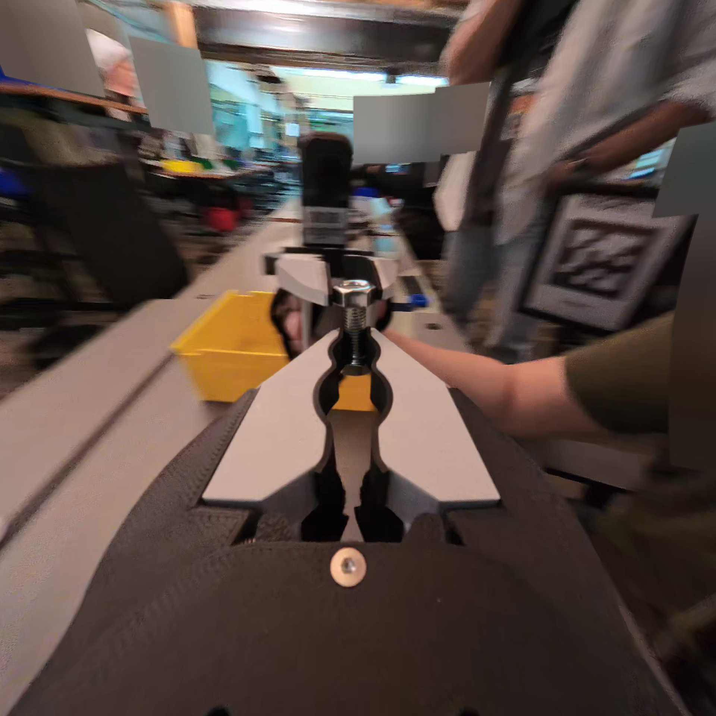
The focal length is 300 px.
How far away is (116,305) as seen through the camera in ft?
2.583

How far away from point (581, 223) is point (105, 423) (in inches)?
36.66

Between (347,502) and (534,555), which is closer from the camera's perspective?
(534,555)

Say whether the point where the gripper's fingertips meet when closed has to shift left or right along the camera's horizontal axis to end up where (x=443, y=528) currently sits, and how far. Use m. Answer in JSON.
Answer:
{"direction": "right", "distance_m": 0.017}

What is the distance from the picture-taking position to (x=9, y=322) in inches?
70.67

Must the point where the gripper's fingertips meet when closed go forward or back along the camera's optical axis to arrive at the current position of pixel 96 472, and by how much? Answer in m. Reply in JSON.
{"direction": "forward", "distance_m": 0.199}

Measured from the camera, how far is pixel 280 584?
0.048 metres

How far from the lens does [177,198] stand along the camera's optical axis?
4035 mm

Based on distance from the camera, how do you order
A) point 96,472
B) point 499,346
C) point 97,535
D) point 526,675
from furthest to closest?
point 499,346 → point 96,472 → point 97,535 → point 526,675

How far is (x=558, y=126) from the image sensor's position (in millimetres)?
718

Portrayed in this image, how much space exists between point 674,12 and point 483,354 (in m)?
1.515

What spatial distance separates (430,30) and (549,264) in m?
5.986

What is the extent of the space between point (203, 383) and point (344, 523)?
0.916ft

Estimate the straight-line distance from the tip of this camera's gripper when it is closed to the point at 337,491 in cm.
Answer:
26.3

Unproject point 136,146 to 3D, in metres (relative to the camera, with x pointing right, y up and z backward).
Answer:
(-2.549, 2.438, -3.460)

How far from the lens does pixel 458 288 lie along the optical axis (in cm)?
118.0

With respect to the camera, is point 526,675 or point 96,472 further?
point 96,472

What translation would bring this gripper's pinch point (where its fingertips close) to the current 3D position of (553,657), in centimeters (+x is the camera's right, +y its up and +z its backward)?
(2.7, -5.5, 11.2)

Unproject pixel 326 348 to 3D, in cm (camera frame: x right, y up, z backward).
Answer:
(-1.2, 0.4, -11.5)

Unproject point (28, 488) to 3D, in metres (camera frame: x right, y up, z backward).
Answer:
(-0.362, -0.144, -0.330)

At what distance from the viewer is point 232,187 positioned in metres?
4.329

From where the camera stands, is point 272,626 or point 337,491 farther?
point 337,491

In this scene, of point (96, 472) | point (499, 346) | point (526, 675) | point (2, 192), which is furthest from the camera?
point (2, 192)

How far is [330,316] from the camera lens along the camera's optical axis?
6.92 inches

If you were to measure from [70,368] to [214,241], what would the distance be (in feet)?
12.876

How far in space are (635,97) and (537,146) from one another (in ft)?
0.677

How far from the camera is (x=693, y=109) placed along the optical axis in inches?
24.39
